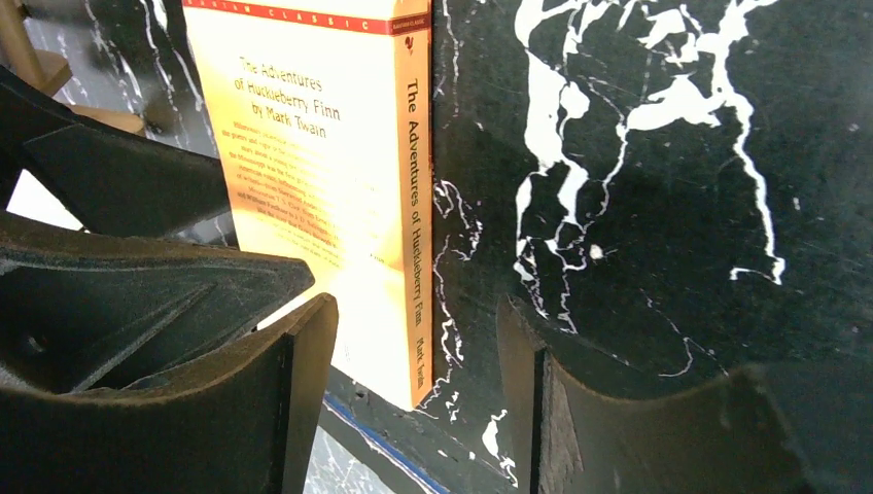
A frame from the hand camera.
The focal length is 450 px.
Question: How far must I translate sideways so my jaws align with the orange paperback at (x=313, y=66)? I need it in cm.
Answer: left: 3.1

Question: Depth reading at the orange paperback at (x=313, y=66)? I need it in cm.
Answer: 14.2

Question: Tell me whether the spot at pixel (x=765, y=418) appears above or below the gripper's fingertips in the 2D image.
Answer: below

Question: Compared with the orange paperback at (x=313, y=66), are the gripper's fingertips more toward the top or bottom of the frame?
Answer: bottom

